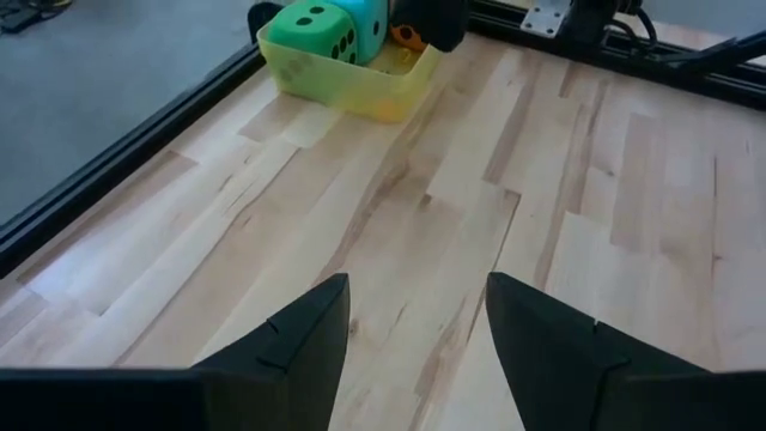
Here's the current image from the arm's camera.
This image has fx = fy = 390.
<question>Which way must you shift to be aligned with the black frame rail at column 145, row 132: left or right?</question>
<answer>left</answer>
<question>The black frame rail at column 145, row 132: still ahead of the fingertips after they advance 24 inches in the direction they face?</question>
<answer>No.</answer>
